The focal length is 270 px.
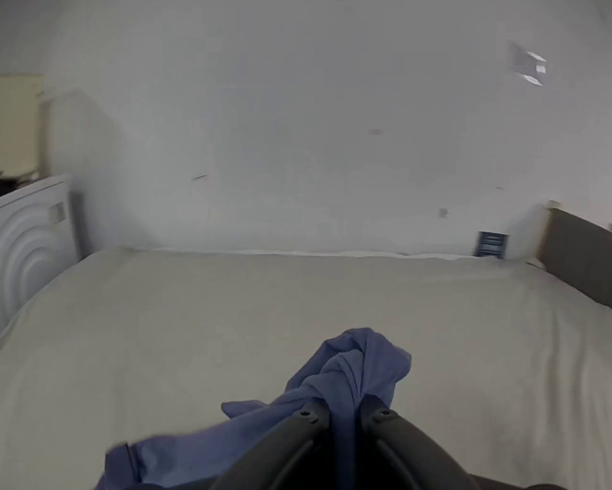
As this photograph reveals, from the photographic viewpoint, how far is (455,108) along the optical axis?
0.883 metres

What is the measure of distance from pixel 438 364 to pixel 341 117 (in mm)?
854

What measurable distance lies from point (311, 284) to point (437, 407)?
483 mm

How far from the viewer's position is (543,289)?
0.779 m

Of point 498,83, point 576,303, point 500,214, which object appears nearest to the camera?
point 576,303

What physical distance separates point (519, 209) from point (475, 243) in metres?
0.296

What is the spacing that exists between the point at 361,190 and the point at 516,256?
2.915 ft

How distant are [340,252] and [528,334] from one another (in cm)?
73.9

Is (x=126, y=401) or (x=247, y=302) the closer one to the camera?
(x=126, y=401)

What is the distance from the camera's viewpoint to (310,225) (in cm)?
104.7

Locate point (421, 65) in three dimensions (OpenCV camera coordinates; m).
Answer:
(0.407, -0.708, 0.833)

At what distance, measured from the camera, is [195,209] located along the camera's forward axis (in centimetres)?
102.7

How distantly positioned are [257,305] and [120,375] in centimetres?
35.9

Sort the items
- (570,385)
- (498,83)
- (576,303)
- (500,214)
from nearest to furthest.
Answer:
(570,385), (576,303), (498,83), (500,214)

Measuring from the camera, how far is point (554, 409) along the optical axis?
0.959ft

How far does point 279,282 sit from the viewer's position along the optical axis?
30.76 inches

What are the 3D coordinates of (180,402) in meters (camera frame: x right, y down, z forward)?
(-0.214, 0.245, 0.361)

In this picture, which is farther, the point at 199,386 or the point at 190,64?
the point at 190,64

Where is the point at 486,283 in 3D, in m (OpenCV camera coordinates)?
(0.654, 0.124, 0.827)

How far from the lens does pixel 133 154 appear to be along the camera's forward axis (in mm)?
951

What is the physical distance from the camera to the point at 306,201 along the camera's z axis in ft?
3.342

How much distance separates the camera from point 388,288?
30.15 inches

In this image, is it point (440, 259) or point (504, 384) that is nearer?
point (504, 384)
